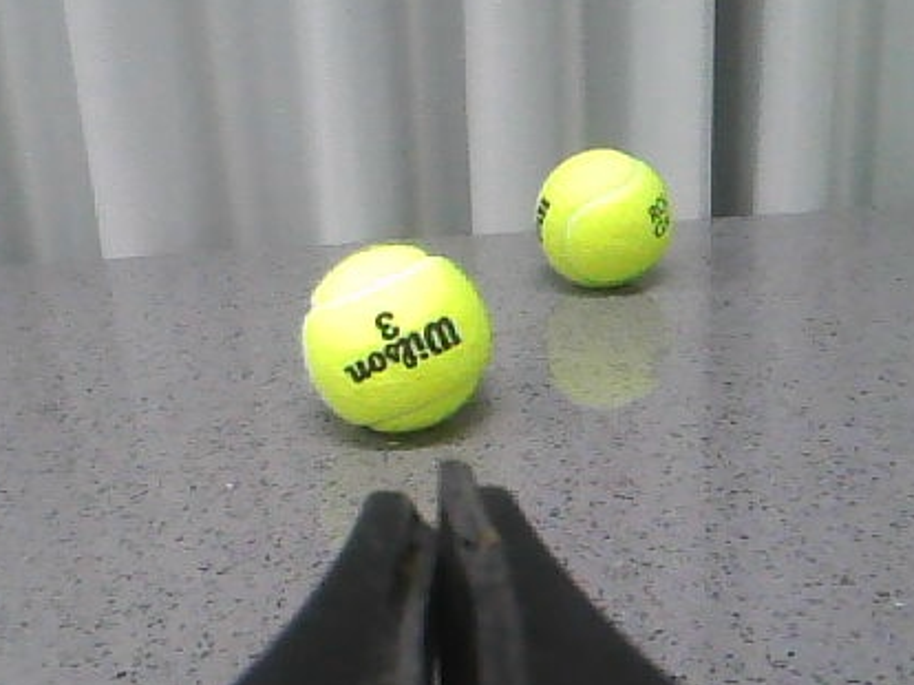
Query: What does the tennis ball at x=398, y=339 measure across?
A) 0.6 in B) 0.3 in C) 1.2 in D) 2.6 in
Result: D
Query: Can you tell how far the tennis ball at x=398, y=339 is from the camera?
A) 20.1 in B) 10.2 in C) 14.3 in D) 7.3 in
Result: C
